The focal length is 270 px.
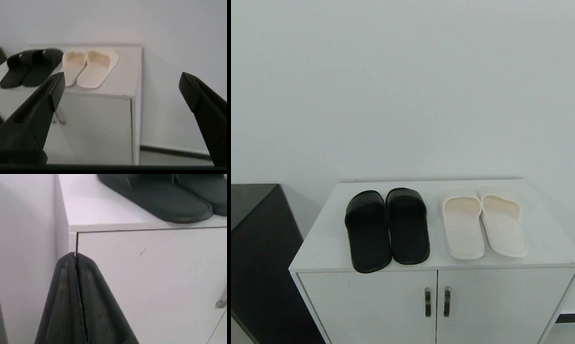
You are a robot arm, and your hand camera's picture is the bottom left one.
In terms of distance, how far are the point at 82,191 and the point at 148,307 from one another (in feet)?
0.494

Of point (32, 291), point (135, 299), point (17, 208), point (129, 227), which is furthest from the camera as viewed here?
point (32, 291)

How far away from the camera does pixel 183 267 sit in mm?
291

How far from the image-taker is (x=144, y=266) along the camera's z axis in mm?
280

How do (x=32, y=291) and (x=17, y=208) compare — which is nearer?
(x=17, y=208)

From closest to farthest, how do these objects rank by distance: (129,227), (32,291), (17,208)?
(129,227) < (17,208) < (32,291)

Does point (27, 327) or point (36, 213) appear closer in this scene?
point (36, 213)

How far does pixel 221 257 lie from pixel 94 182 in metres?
0.156

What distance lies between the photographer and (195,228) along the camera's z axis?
265 mm

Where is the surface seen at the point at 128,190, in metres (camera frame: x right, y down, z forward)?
(0.013, -0.067, 0.279)

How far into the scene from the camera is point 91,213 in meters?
0.256

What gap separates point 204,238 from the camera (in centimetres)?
27.4

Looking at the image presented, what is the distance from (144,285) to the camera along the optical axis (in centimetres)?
29.7

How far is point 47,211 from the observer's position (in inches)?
17.10

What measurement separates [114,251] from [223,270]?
0.120m

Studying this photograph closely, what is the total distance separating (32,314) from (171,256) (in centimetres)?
39.1

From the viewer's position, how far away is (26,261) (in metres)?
0.482

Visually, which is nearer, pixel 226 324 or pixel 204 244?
pixel 204 244

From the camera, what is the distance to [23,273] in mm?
497

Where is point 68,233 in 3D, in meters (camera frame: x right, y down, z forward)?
(-0.043, -0.024, 0.253)

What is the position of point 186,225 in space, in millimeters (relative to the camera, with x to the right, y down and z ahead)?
(62, -29, 260)

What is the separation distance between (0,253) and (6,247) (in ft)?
0.058

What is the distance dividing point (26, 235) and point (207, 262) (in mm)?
292
